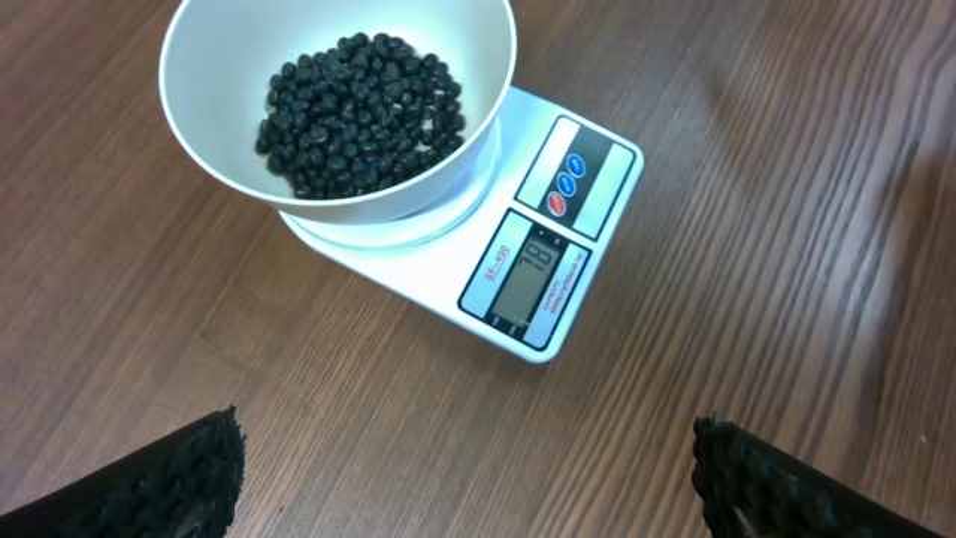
> in gripper-cam coordinates, is the bowl @ (209, 90) an up move or a down move?
up
> What's the remaining forward stroke to the bowl @ (209, 90)?
191 mm
> Is the bowl @ (209, 90) positioned to the left or right of the gripper in this frame?
left
